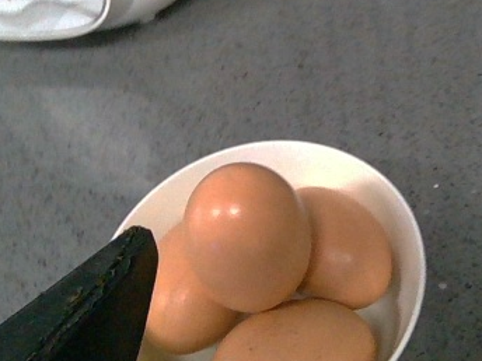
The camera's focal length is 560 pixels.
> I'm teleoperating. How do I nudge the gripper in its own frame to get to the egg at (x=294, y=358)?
1.8cm left, 8.2cm down, 3.7cm forward.
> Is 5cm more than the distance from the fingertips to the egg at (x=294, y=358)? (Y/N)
N.
